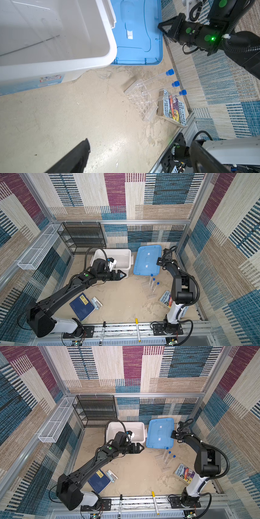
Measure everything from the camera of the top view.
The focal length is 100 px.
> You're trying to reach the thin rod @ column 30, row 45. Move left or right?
left
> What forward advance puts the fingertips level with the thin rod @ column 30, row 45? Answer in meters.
0.19 m
